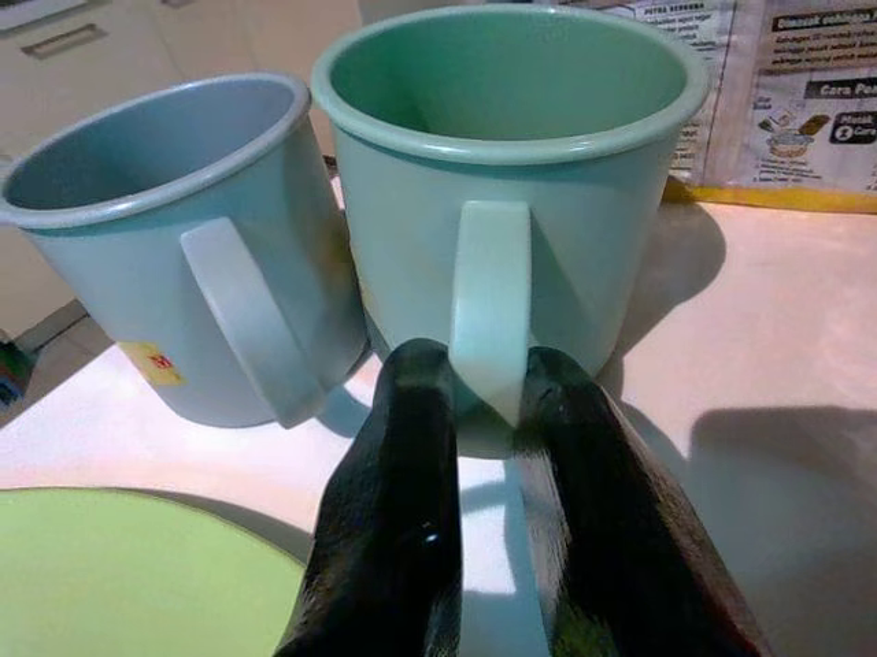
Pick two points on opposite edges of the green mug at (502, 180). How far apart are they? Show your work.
Physical size ≈ 7.5 cm
Edge pixels: (339, 159), (660, 201)
Size in the image = sqrt((660 - 339)^2 + (201 - 159)^2) = 324 px
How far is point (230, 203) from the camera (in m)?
0.120
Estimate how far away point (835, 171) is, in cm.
17.9
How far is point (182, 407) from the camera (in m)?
0.162
